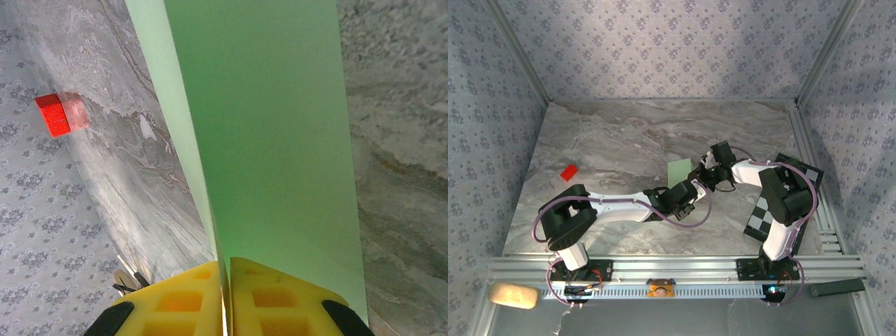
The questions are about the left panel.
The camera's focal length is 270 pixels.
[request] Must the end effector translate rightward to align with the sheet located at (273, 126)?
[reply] Yep.
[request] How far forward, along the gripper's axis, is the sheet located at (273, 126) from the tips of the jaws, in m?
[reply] About 0.015 m.
